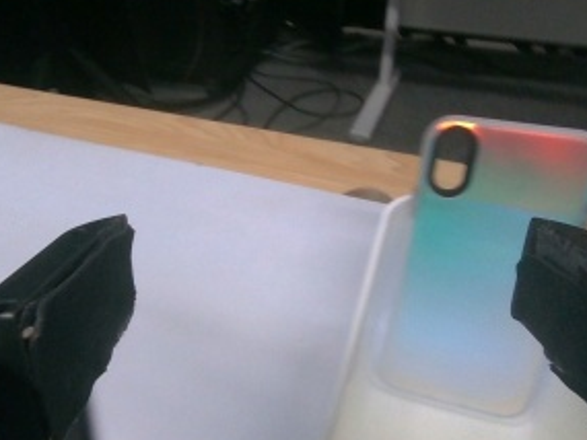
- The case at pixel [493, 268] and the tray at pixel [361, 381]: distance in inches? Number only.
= 3.7
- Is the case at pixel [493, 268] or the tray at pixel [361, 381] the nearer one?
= case
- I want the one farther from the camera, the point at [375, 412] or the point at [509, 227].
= point at [375, 412]
